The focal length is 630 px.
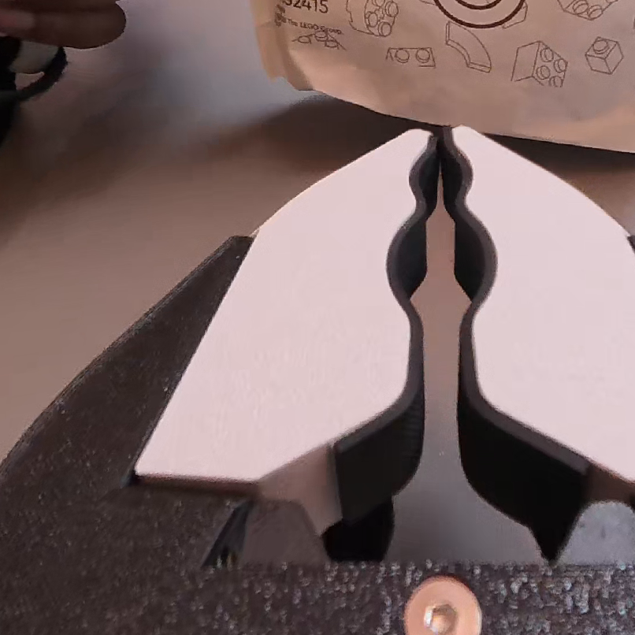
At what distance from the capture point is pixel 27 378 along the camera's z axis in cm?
23.1

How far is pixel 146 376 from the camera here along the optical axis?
8.3 cm

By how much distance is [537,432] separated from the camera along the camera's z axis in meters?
0.069

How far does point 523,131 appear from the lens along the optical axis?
0.614ft

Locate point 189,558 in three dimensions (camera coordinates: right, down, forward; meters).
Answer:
(-0.010, 0.020, 0.067)

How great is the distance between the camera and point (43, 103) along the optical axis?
28.6 centimetres

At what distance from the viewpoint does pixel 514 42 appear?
166 millimetres

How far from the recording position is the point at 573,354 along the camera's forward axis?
2.94 inches

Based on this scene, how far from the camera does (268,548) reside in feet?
0.214

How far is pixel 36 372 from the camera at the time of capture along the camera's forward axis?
232 millimetres
